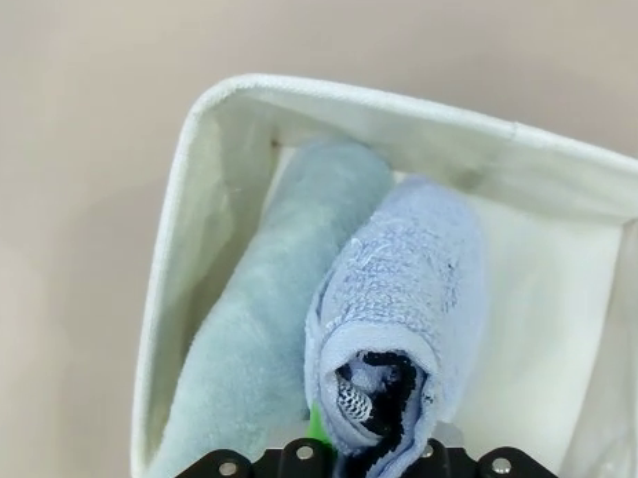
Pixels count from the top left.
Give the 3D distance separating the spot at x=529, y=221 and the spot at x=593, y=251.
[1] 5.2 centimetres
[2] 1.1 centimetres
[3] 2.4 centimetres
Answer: [1]
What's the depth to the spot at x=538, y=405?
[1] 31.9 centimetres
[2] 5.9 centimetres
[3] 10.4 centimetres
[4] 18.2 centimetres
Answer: [1]
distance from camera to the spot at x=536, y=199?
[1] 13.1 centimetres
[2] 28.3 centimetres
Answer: [2]
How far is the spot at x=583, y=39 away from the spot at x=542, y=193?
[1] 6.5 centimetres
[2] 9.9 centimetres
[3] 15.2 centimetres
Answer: [3]
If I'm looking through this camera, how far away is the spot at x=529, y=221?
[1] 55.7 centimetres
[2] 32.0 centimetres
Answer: [2]
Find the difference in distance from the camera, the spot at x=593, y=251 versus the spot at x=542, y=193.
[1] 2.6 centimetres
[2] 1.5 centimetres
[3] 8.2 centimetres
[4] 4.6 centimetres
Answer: [4]
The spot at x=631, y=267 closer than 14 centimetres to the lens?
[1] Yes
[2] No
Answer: [2]
